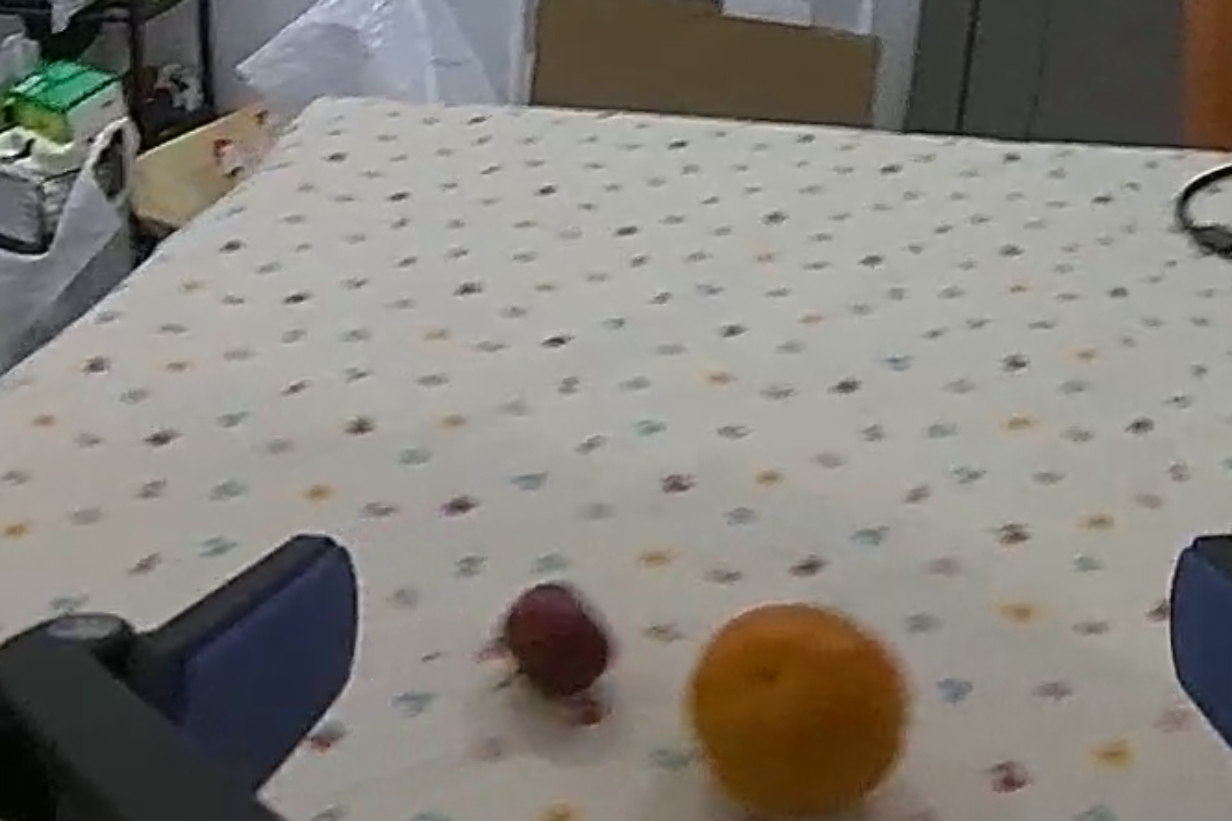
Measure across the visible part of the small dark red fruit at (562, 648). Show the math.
Real size ≈ 2.4 cm
Endpoints: (519, 597), (593, 685)
Apparent size = √((593 - 519)² + (685 - 597)²) = 115 px
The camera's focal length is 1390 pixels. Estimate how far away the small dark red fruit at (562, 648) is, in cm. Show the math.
Distance = focal length × real size / apparent size = 1390 × 2.4 / 115 = 29.0 cm
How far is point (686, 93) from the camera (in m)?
1.774
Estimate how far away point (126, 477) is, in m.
0.331
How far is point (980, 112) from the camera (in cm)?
182.4
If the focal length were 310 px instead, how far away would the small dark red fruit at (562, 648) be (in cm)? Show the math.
Distance = focal length × real size / apparent size = 310 × 2.4 / 115 = 6.5 cm
